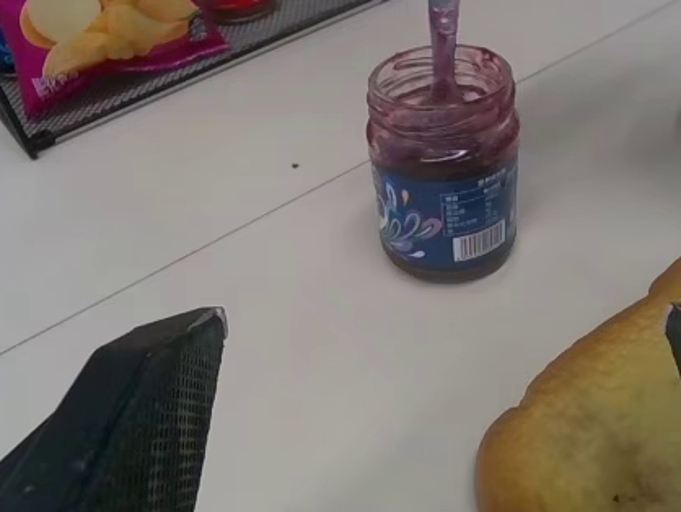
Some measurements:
**Question:** Is the spot at pixel <142, 247> farther from the camera than the jam, or is it the other way around?
**Answer:** The spot at pixel <142, 247>

**Question:** Is the spot at pixel <465, 264> less than 17 inches from the camera?
**Answer:** Yes

